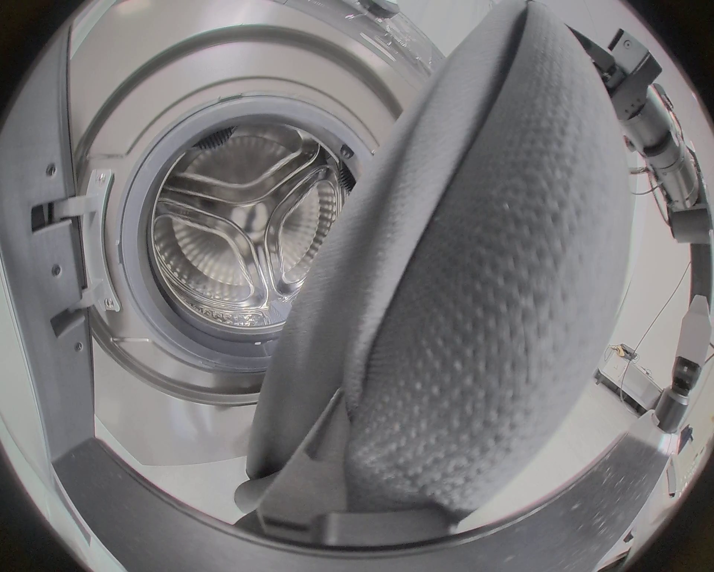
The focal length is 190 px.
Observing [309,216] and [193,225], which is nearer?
[193,225]

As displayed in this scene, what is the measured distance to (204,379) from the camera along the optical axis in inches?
7.71

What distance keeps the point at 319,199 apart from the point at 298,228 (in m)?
0.100

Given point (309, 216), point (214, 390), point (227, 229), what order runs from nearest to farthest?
point (214, 390) → point (227, 229) → point (309, 216)

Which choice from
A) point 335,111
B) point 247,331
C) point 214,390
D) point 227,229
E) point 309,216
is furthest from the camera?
point 309,216

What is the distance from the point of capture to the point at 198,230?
0.347 meters

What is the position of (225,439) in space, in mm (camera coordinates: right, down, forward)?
(-231, 273, 242)

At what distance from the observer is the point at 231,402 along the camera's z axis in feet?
0.755

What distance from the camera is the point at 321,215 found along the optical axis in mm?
518

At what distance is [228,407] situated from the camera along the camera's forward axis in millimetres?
228

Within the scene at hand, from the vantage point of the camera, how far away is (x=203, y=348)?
0.191 m

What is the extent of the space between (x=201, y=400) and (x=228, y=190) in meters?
0.397

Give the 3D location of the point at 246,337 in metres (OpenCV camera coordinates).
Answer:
(-0.174, 0.083, 0.277)

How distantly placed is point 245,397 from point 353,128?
38.6 centimetres

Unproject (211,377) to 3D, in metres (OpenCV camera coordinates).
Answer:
(-0.190, 0.121, 0.201)

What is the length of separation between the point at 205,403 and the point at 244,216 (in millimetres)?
380

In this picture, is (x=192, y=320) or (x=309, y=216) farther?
(x=309, y=216)

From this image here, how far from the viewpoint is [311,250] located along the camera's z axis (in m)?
0.543

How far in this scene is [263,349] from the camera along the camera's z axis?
0.266 metres

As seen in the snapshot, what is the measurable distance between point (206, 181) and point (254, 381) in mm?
397

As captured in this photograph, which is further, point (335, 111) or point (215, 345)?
point (215, 345)

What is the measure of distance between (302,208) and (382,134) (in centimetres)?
33.2

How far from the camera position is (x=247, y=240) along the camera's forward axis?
41.9cm
